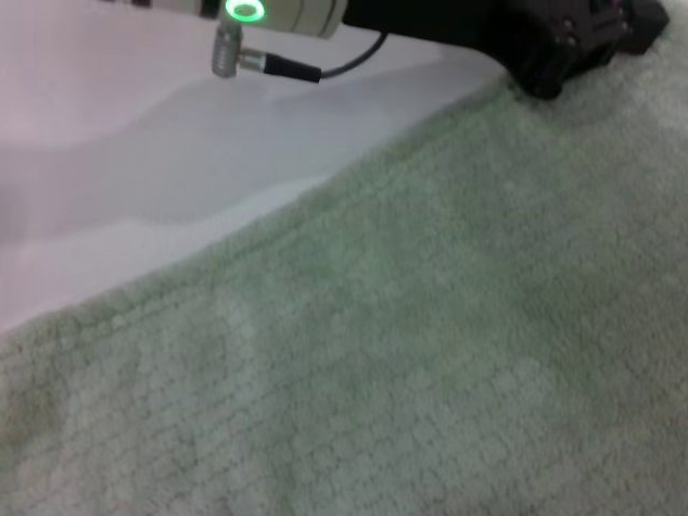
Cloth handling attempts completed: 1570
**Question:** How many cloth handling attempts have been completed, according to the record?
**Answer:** A total of 1570 cloth handling attempts have been completed.

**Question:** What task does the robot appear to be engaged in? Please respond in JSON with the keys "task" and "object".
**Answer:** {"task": "handling or spreading out cloth", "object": "pale green textured cloth"}

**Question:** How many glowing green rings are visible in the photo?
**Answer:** One ring

**Question:** So how far away from us is the towel @ (409,356) in this picture, in cm? A rough figure will do. Digits only.
**Answer:** 25

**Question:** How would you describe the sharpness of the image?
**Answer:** Soft and somewhat blurry

